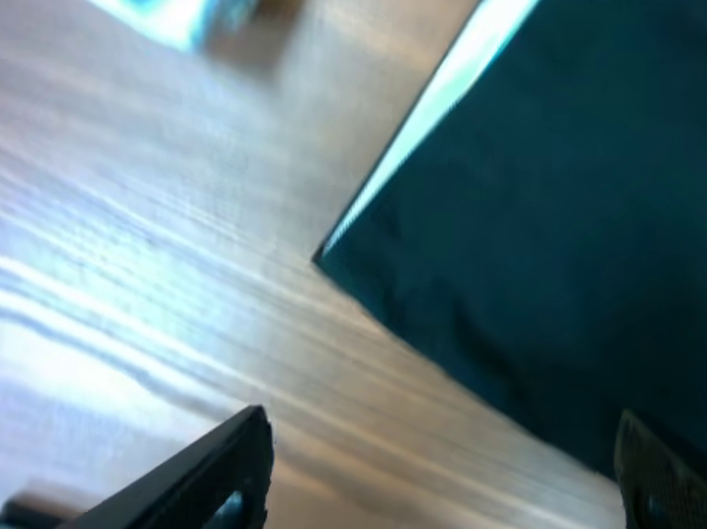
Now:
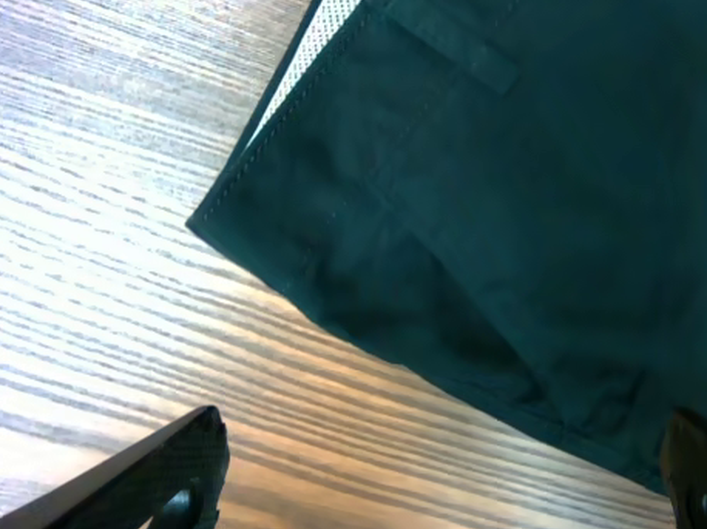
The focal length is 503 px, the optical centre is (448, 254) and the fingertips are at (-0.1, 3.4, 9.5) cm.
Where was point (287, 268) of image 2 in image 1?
[366, 290]
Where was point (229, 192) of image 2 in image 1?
[338, 241]
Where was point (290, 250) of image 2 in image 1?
[370, 276]
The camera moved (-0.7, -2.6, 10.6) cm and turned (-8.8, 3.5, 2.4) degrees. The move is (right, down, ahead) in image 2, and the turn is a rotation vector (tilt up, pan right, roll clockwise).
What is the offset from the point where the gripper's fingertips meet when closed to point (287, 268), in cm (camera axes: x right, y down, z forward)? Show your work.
Same point in image 1: (366, 290)
Lens distortion: small
Corrected for the turn = (366, 290) rotated by (8.8, -3.5, -2.4) degrees = (334, 217)
Disparity in y = 217 − 268 = -51 px
Pixels from centre = 217 − 254 = -37 px
Depth = (focal length × move down − pixels from centre × move ahead) / disparity = (503 × (-2.6) − (-37) × 10.6) / (-51) = (-1307.8 − (-392.2)) / (-51) = -915.6 / (-51) = 18.0 cm
Right of the camera = (x − centre x) × depth / focal length = (287 − 448) × 18.0 / 503 = -5.8 cm
Down from the camera = (y − centre y) × depth / focal length = (268 − 254) × 18.0 / 503 = 0.5 cm
From the fingertips = (right, down, depth) − fingertips = (-5.8, 0.5, 18.0) − (-0.1, 3.4, 9.5) = (-5.7, -2.9, 8.5) cm
Is that point where the fingertips would close? no
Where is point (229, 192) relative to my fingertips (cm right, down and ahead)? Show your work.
Same point in image 1: (338, 241)
Lens distortion: small
Corrected for the turn = (338, 241) rotated by (8.8, -3.5, -2.4) degrees = (301, 167)
Disparity in x = 301 − 229 = 72 px
Pixels from centre = 301 − 448 = -147 px
Depth = (focal length × move right − pixels from centre × move ahead) / disparity = (503 × (-0.7) − (-147) × 10.6) / 72 = (-352.1 − (-1558.2)) / 72 = 1206.1 / 72 = 16.8 cm
Right of the camera = (x − centre x) × depth / focal length = (229 − 448) × 16.8 / 503 = -7.3 cm
Down from the camera = (y − centre y) × depth / focal length = (192 − 254) × 16.8 / 503 = -2.1 cm
From the fingertips = (right, down, depth) − fingertips = (-7.3, -2.1, 16.8) − (-0.1, 3.4, 9.5) = (-7.2, -5.5, 7.3) cm
Is that point where the fingertips would close? no
